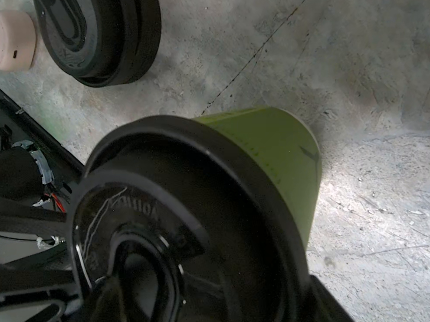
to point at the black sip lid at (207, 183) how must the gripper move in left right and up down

The gripper is lined up with the black sip lid at (207, 183) once it moves 1 millimetre right and 41 millimetres up.

